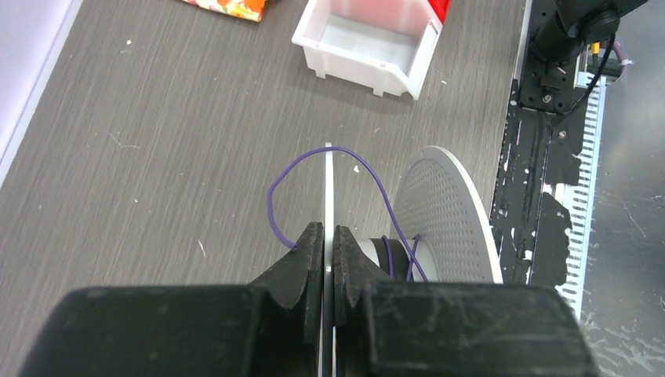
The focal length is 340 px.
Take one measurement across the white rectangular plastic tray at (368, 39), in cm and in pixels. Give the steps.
Actual size ≈ 18.7 cm
Edge pixels: (301, 16), (432, 57)
Apparent size = √((432 - 301)² + (57 - 16)²) = 137 px
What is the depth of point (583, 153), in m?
0.466
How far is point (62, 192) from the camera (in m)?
0.496
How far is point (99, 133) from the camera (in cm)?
51.2
